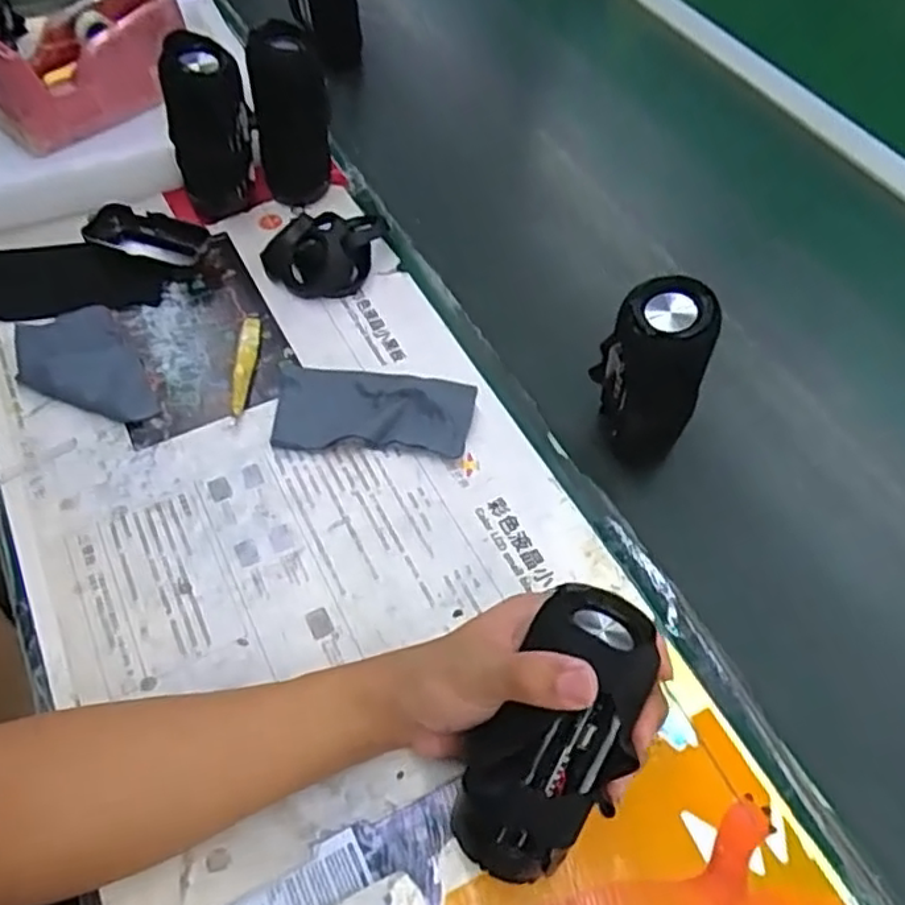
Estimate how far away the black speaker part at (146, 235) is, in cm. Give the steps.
Edges: (89, 220), (208, 248)
True size across the view ≈ 11.2 cm
Apparent size = sqrt((208 - 89)^2 + (248 - 220)^2) = 122 px
Focal length ≈ 750 px
Depth = focal length * true size / apparent size = 750 * 11.2 / 122 = 68.9 cm
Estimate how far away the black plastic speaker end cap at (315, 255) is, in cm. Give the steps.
Edges: (259, 255), (371, 255)
True size across the view ≈ 10.2 cm
Apparent size = 371 - 259 = 112 px
Depth = focal length * true size / apparent size = 750 * 10.2 / 112 = 68.3 cm
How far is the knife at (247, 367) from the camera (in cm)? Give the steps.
Edges: (253, 316), (236, 417)
True size across the view ≈ 8.5 cm
Apparent size = sqrt((253 - 236)^2 + (417 - 316)^2) = 102 px
Depth = focal length * true size / apparent size = 750 * 8.5 / 102 = 62.5 cm
